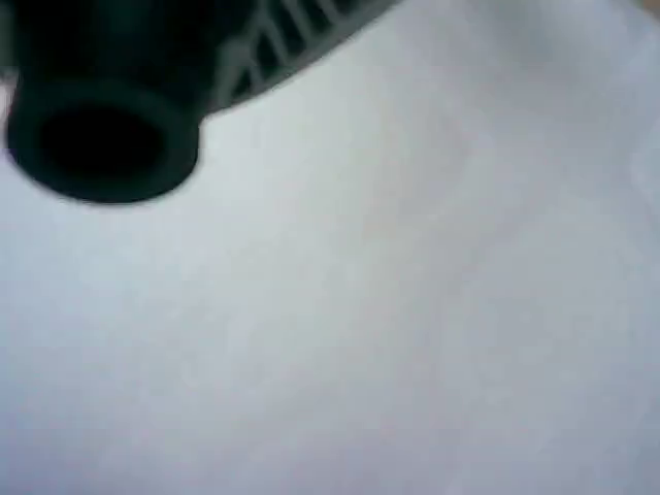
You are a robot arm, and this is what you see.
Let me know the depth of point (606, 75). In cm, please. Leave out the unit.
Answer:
17.7
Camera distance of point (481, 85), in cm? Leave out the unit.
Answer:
17.9
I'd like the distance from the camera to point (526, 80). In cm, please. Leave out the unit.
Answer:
17.9
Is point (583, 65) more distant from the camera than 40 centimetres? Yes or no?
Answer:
no
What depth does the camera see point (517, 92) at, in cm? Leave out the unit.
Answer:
18.1
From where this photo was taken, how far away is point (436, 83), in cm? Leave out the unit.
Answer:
17.9
